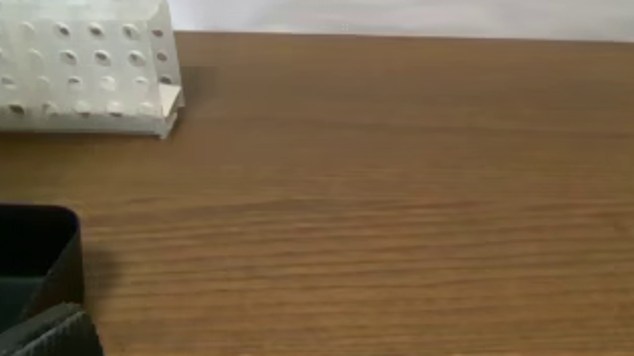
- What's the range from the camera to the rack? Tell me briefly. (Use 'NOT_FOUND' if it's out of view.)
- Roughly 47.2 centimeters.
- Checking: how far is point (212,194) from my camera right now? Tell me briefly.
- Maybe 42.8 centimeters.
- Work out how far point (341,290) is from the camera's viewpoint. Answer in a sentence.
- It's roughly 34.9 centimeters from the lens.
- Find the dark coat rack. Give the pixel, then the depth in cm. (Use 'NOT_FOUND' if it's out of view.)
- NOT_FOUND
